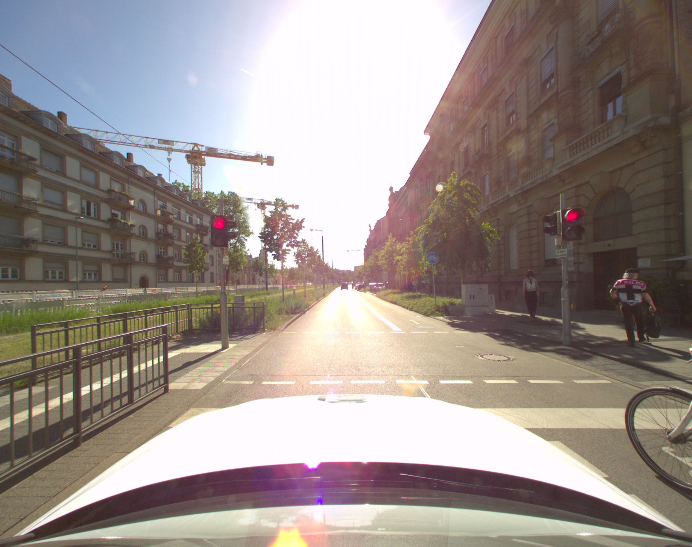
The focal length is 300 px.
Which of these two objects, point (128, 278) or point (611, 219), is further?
point (128, 278)

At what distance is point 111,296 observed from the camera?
2015 centimetres

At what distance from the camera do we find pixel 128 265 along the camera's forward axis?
33.5 meters

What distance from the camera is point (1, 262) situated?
21.2m

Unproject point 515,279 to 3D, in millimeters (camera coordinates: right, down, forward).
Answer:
(10291, 363, 18318)

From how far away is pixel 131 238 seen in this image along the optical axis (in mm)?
34515

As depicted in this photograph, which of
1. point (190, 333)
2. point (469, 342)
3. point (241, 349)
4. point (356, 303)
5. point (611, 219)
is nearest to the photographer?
point (241, 349)

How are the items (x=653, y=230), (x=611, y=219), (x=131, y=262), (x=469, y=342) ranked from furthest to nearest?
(x=131, y=262) > (x=611, y=219) > (x=653, y=230) > (x=469, y=342)

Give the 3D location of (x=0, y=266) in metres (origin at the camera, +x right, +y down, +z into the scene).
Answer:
(-25.51, -0.45, 21.17)

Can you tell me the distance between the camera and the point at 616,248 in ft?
38.7

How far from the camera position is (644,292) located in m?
6.73

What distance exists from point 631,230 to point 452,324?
740 cm

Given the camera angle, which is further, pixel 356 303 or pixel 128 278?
pixel 128 278

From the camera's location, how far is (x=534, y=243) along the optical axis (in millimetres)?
16742

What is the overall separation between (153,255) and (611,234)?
146ft

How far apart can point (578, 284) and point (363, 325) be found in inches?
398

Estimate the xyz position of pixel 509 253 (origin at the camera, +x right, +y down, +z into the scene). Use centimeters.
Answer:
(1054, -127, 1955)

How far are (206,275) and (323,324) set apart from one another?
159 feet

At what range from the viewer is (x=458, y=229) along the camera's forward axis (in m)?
15.4

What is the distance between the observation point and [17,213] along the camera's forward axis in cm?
2236

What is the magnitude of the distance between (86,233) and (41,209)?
4.67 meters

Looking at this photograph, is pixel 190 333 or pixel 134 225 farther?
pixel 134 225

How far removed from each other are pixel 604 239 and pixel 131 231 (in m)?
41.2
